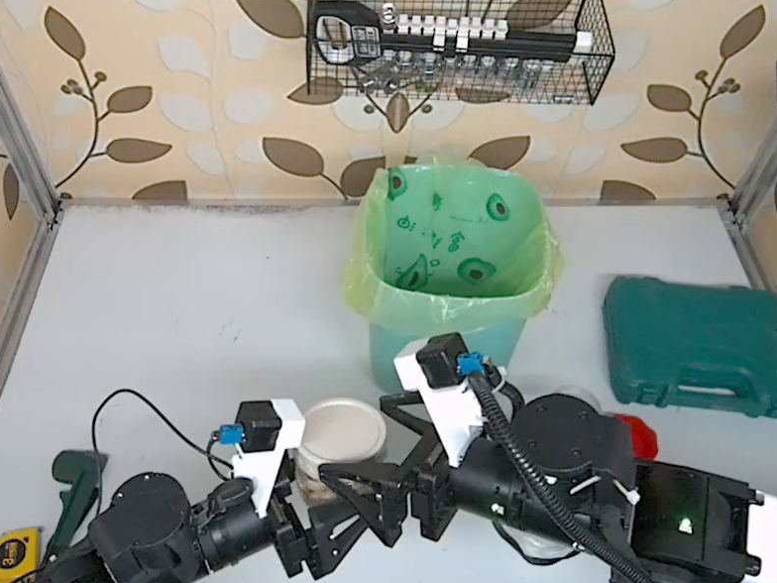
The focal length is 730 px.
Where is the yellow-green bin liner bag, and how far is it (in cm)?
(443, 251), 100.3 cm
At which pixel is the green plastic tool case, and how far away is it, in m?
(716, 346), 0.983 m
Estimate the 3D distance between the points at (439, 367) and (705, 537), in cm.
19.8
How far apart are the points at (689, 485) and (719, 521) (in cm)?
2.8
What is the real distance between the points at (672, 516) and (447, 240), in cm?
56.0
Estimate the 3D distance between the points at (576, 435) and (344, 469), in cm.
18.3
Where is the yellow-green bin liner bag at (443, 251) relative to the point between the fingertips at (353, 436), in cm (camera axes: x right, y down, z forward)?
12.5, -17.1, 38.7
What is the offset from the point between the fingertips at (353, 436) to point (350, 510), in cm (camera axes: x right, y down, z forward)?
-0.2, 5.3, -2.7
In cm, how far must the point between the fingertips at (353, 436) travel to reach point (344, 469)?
6.2
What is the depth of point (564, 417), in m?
0.468
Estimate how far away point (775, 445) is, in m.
0.952
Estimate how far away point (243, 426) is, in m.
0.556
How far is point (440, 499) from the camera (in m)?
0.536
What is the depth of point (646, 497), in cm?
49.7
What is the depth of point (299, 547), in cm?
57.8
